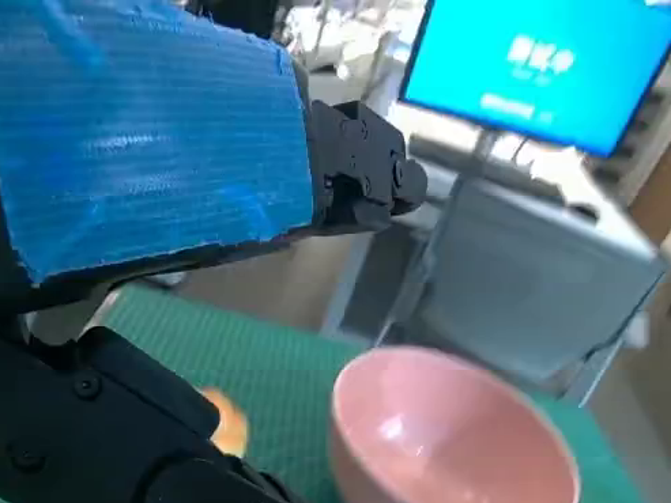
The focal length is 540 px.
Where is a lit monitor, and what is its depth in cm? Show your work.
Location: (547, 70)
Edge pixels: (423, 22), (652, 84)
Size in pixels = sqrt((652 - 423)^2 + (84 - 22)^2) = 237 px
Real size: about 46.9 cm
Distance = focal length * real size / size in pixels = 540 * 46.9 / 237 = 106.9 cm
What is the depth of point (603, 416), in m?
2.038
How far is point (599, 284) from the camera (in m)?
1.092
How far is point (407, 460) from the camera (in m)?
0.482
